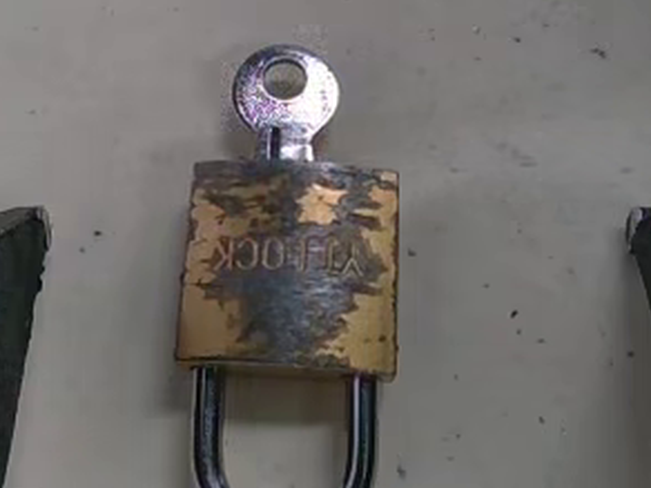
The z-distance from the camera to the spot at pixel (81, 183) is 4.3 inches.
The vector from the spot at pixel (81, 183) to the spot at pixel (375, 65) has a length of 1.6 inches.
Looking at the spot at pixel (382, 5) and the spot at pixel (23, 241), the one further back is the spot at pixel (382, 5).
